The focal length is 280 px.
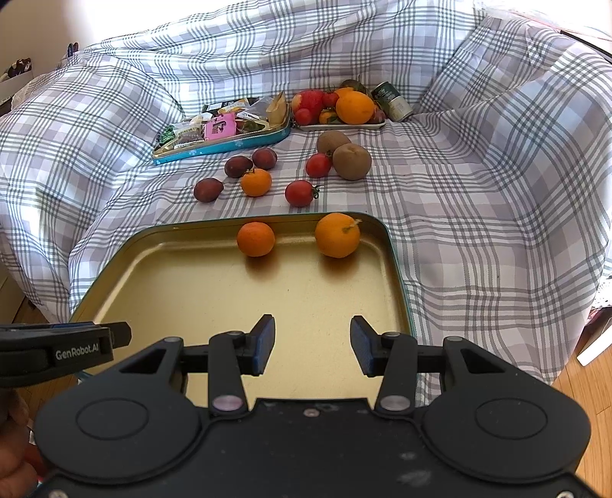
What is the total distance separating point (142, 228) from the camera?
37.7 centimetres

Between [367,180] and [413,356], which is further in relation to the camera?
[367,180]

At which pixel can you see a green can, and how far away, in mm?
(392, 102), 554 mm

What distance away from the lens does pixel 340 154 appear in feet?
1.21

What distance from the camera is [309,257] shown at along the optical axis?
0.30 metres

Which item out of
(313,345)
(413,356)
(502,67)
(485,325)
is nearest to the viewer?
(413,356)

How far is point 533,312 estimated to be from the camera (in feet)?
0.84

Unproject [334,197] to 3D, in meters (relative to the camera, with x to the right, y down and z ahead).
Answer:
(0.027, -0.071, 0.374)

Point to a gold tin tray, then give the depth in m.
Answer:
[398, 280], 0.232 m

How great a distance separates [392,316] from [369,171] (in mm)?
244

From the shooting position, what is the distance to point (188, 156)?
1.687 feet

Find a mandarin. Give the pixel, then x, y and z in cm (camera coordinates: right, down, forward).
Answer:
[255,182], at (-7.8, -9.3, 37.9)

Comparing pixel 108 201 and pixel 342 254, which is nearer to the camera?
pixel 342 254

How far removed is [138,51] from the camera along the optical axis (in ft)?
1.59

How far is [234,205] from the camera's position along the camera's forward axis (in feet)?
1.26

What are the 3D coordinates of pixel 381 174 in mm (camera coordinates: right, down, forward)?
(99, -111, 402)

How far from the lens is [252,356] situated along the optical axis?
91mm

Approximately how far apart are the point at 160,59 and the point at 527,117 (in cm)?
73.7

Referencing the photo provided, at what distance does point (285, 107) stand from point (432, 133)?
301mm

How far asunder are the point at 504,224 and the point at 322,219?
233 millimetres
